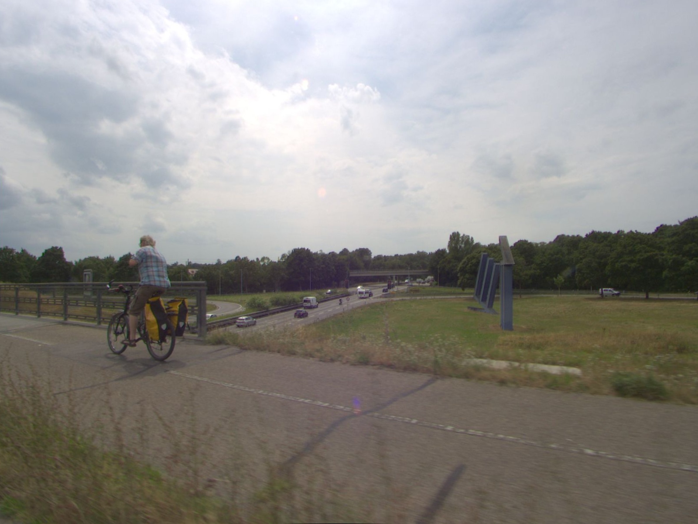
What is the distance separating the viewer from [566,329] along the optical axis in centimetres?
6297

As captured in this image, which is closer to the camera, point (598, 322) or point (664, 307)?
point (598, 322)

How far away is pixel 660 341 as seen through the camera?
34.1 m

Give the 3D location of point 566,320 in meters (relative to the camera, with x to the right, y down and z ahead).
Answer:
(36.75, 9.50, 73.74)

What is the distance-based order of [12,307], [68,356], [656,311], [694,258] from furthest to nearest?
1. [694,258]
2. [656,311]
3. [12,307]
4. [68,356]

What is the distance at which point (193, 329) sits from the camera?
21.1 ft

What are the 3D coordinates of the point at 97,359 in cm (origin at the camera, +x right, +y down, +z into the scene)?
(-408, 151, 676)

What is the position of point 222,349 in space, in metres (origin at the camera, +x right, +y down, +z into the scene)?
(-2.18, 1.46, 7.27)

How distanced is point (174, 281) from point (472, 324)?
70.9 metres

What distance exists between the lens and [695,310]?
67323mm

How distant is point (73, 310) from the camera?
11.8 m

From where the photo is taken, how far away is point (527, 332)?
61.9 meters

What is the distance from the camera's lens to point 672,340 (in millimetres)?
33248

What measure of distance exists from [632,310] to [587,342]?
44561mm

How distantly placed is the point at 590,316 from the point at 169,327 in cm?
8163

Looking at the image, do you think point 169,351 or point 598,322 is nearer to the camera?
point 169,351

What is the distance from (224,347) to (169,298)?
4.61ft

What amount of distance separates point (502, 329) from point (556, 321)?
42.1 feet

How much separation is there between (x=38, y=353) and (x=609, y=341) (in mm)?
46044

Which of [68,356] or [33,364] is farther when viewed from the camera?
[68,356]

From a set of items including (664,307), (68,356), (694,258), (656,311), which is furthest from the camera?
(694,258)

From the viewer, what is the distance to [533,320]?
253ft

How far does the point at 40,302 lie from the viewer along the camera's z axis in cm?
1336
